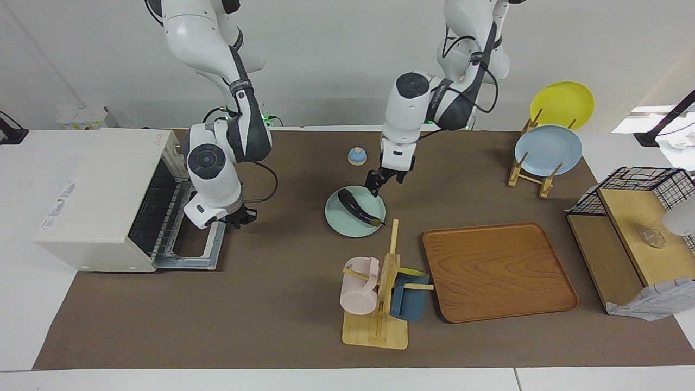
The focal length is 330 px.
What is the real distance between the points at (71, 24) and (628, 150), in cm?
234.2
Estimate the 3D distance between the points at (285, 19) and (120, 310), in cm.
130.5
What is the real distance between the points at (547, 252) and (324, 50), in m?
1.300
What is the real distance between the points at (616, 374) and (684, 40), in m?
1.834
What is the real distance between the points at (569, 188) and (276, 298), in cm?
99.6
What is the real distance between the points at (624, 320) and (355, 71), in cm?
147.9
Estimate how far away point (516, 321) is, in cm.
85.2
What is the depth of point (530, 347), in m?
0.819
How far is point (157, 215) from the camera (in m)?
0.988
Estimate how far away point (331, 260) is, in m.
0.945
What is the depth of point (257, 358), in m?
0.792
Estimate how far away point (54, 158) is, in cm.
113.9
